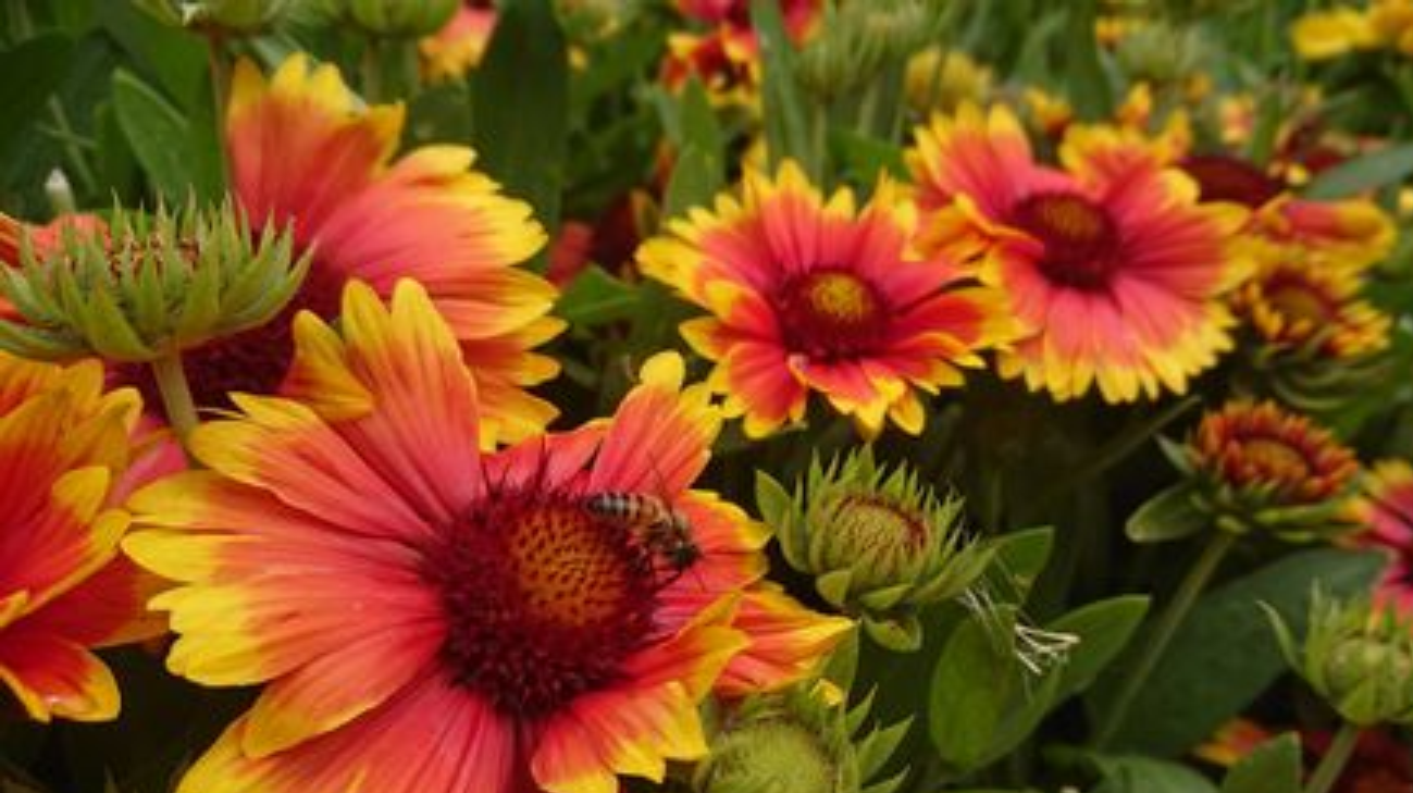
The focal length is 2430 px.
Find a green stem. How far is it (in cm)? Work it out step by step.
Position in the image: (1163, 634)
Opposite edges: (1094, 748), (1225, 533)
Size in the image = sqrt((1225 - 1094)**2 + (748 - 533)**2) = 252 px
Physical size ~ 3.6 cm
Distance = focal length * physical size / size in the image = 2430 * 3.6 / 252 = 34.7 cm
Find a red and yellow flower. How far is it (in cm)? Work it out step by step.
Position in the image: (380, 239)
Opposite edges: (230, 112), (553, 409)
Size in the image = sqrt((553 - 230)**2 + (409 - 112)**2) = 439 px
Physical size ~ 5.5 cm
Distance = focal length * physical size / size in the image = 2430 * 5.5 / 439 = 30.4 cm
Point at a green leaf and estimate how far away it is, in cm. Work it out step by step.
Position in the image: (1231, 651)
Opposite edges: (1117, 745), (1365, 553)
Size in the image = sqrt((1365 - 1117)**2 + (745 - 553)**2) = 314 px
Physical size ~ 4.7 cm
Distance = focal length * physical size / size in the image = 2430 * 4.7 / 314 = 36.4 cm
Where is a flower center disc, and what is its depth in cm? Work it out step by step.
Position in the image: (540, 598)
Opposite edges: (468, 513), (608, 680)
Size in the image = sqrt((608 - 468)**2 + (680 - 513)**2) = 218 px
Physical size ~ 2.3 cm
Distance = focal length * physical size / size in the image = 2430 * 2.3 / 218 = 25.6 cm
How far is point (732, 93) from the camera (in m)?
0.456
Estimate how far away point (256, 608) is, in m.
0.237
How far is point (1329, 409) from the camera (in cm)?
39.2
